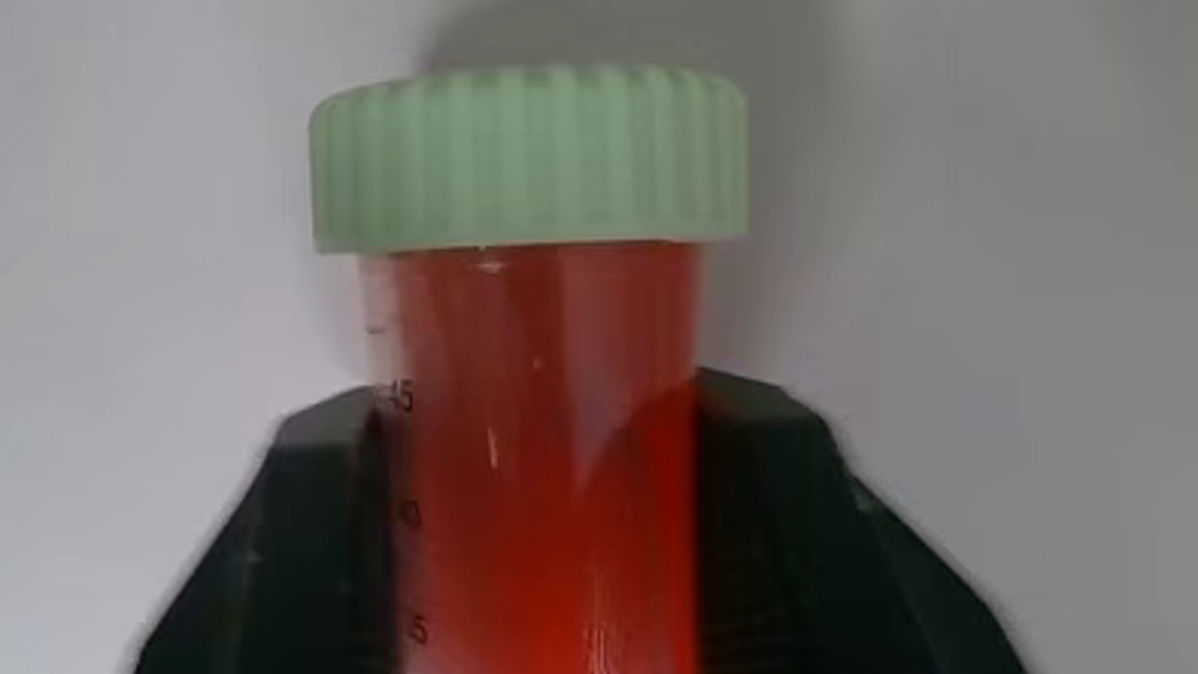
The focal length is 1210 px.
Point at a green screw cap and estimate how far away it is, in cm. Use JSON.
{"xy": [529, 153], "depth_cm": 8.2}
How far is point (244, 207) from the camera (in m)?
0.11
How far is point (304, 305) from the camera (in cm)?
11.1
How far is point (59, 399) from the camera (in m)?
0.12
